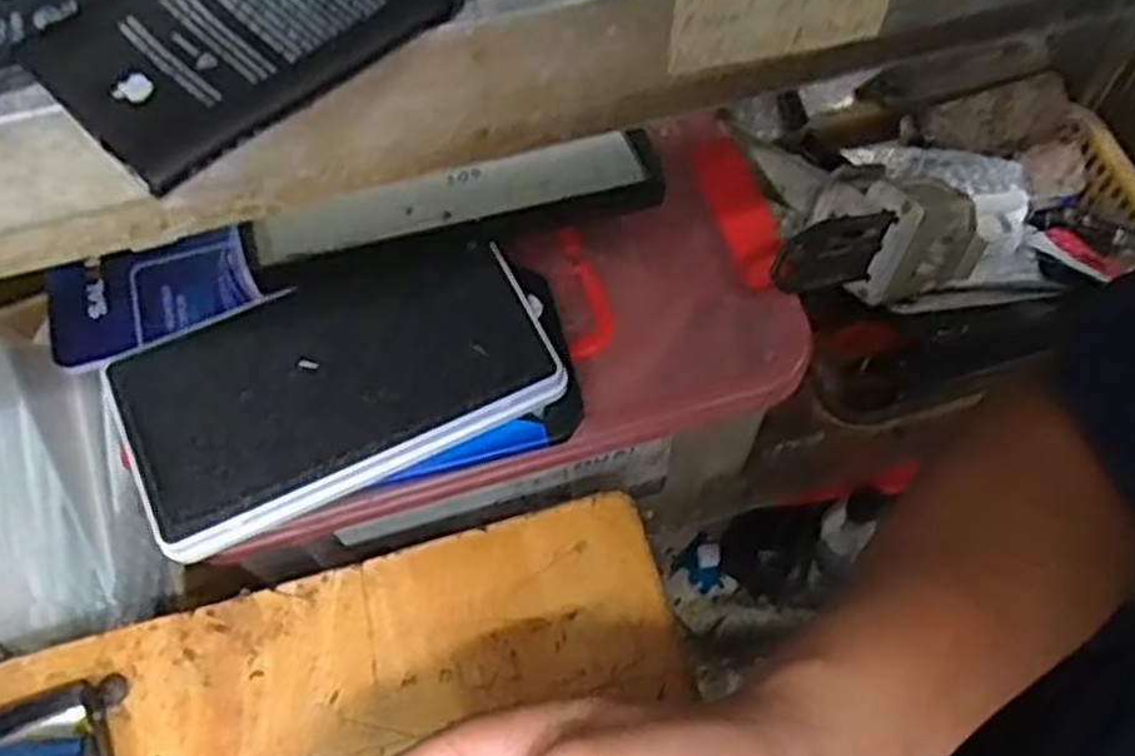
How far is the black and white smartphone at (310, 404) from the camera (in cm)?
41.6
